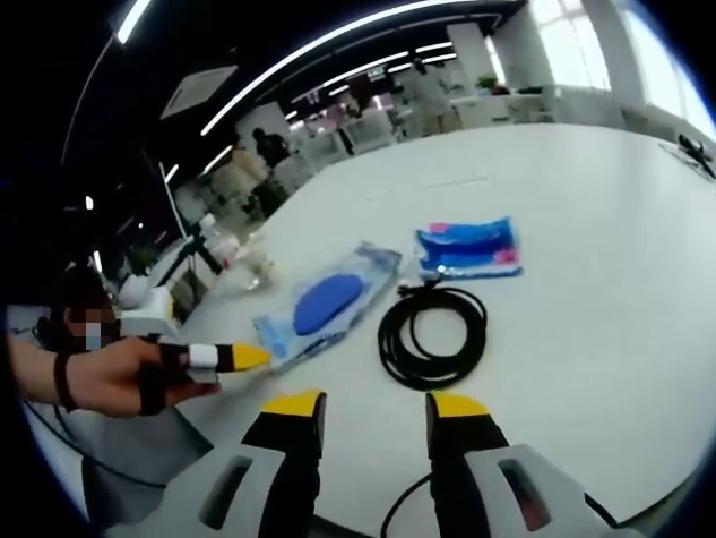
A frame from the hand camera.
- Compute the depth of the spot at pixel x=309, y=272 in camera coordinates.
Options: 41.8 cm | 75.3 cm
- 41.8 cm
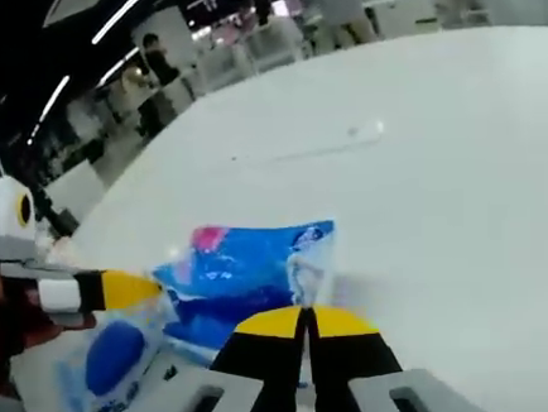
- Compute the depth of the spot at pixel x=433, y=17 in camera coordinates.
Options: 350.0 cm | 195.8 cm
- 195.8 cm
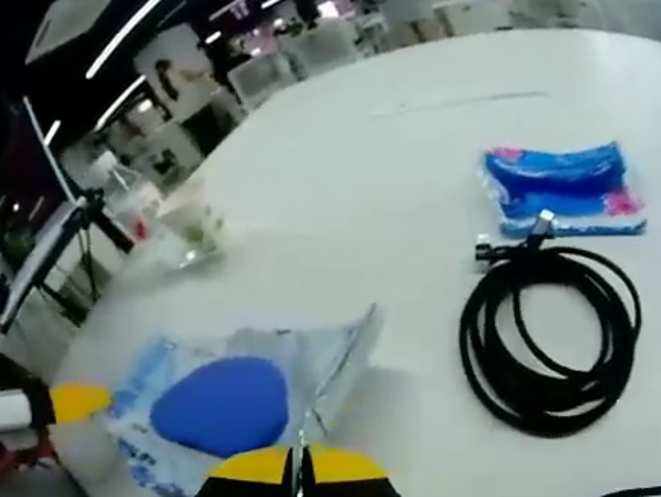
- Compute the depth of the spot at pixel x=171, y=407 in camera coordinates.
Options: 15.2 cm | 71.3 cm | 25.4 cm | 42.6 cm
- 15.2 cm
